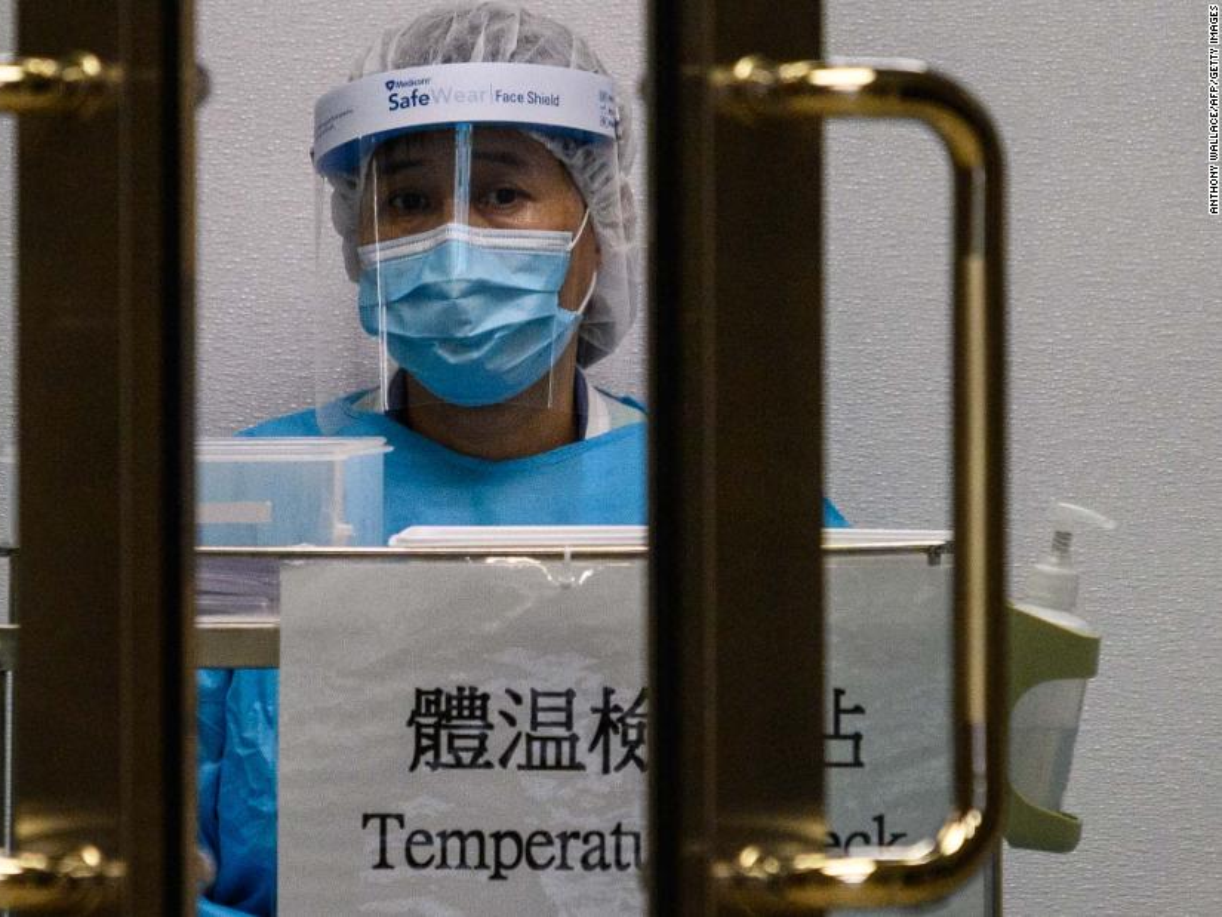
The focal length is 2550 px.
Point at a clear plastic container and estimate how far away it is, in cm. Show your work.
Pixel: (291, 491)
Edge pixels: (197, 492), (384, 491)
Apparent size = √((384 − 197)² + (492 − 491)²) = 187 px
Real size ≈ 10.2 cm
Depth = focal length × real size / apparent size = 2550 × 10.2 / 187 = 139.1 cm
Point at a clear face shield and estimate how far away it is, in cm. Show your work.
Pixel: (465, 243)
Edge pixels: (416, 425), (514, 64)
Apparent size = √((514 − 416)² + (425 − 64)²) = 374 px
Real size ≈ 23.0 cm
Depth = focal length × real size / apparent size = 2550 × 23.0 / 374 = 156.8 cm
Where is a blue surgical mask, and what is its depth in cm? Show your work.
Pixel: (471, 307)
Edge pixels: (357, 299), (581, 313)
Apparent size = √((581 − 357)² + (313 − 299)²) = 224 px
Real size ≈ 13.5 cm
Depth = focal length × real size / apparent size = 2550 × 13.5 / 224 = 153.7 cm
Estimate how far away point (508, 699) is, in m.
1.218
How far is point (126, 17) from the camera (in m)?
1.059
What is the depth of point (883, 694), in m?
1.103
